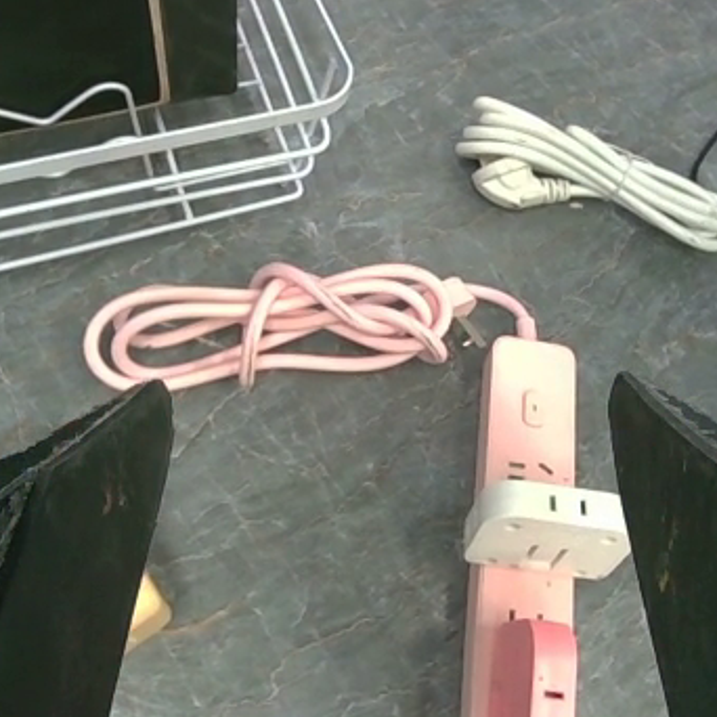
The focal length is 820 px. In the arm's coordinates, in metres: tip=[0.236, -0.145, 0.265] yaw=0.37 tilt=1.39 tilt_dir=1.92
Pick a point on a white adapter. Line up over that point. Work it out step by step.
White adapter: pixel (525, 525)
Where the gripper would land: (311, 612)
Gap right in the picture ~ 0.079 m
Gap up in the picture ~ 0.024 m
Picture right, in the arm's axes = (cos(yaw), sin(yaw)) = (cos(0.37), sin(0.37)) = (0.932, 0.362)
Picture up, in the arm's axes = (-sin(yaw), cos(yaw)) = (-0.362, 0.932)
Move = gap right * picture right + gap up * picture up = 0.079 * (0.932, 0.362) + 0.024 * (-0.362, 0.932) = (0.065, 0.051) m
Goal = tip + move = (0.236, -0.145) + (0.065, 0.051) = (0.301, -0.094) m
Distance to move = sqrt(0.065**2 + 0.051**2) = 0.083 m
Lined up already (within 0.02 m)? 0.083 >= 0.02, so no
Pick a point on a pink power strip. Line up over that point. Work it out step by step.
Pink power strip: pixel (520, 661)
Where the gripper would land: (311, 612)
Gap right in the picture ~ 0.076 m
Gap up in the picture ~ -0.025 m
Picture right, in the arm's axes = (cos(yaw), sin(yaw)) = (cos(0.37), sin(0.37)) = (0.932, 0.362)
Picture up, in the arm's axes = (-sin(yaw), cos(yaw)) = (-0.362, 0.932)
Move = gap right * picture right + gap up * picture up = 0.076 * (0.932, 0.362) + (-0.025) * (-0.362, 0.932) = (0.080, 0.004) m
Goal = tip + move = (0.236, -0.145) + (0.080, 0.004) = (0.316, -0.141) m
Distance to move = sqrt(0.080**2 + 0.004**2) = 0.080 m
Lined up already (within 0.02 m)? 0.080 >= 0.02, so no
